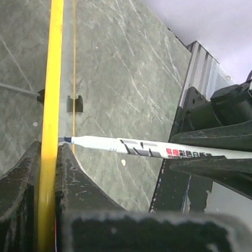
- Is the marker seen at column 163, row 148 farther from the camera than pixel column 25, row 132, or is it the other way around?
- Of the marker seen at column 163, row 148 and pixel column 25, row 132, the one sitting further away is pixel column 25, row 132.
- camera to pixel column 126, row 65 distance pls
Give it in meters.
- The depth of pixel column 126, row 65 is 0.612 m.
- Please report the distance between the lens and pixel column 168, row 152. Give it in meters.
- From the viewpoint of this photo, pixel column 168, row 152 is 0.208 m away.
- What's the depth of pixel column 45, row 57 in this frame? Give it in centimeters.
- The camera sees pixel column 45, row 57 at a depth of 47.2 cm.
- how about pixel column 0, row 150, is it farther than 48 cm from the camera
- nope
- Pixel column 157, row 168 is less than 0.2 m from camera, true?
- nope
